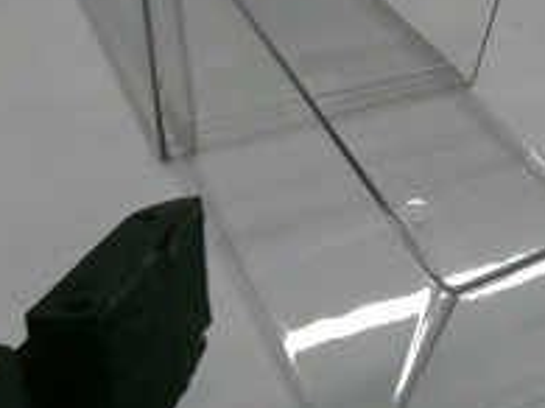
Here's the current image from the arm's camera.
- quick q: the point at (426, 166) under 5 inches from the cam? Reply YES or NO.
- NO
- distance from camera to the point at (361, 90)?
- Around 28.5 centimetres
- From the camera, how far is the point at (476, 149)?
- Around 25.8 centimetres
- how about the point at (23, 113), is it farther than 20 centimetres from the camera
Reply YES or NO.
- YES
